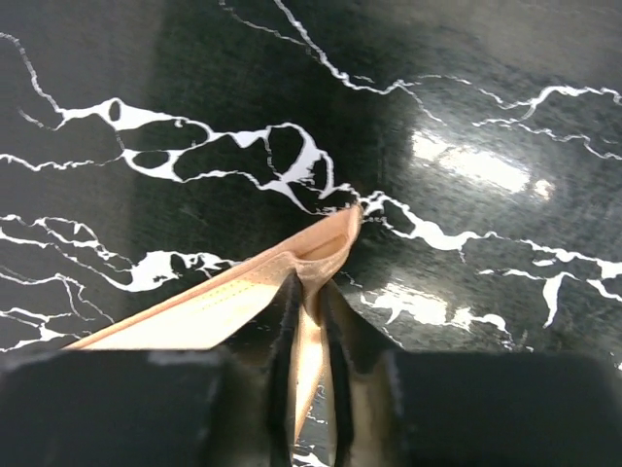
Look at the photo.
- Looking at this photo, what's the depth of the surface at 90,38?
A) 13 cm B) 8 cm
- A) 13 cm
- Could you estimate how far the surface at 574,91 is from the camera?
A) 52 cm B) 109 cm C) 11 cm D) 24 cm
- C) 11 cm
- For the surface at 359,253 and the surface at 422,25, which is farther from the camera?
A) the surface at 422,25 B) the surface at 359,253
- B) the surface at 359,253
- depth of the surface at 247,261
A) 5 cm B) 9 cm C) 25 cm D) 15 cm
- D) 15 cm
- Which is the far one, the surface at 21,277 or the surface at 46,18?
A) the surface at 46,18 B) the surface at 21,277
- B) the surface at 21,277
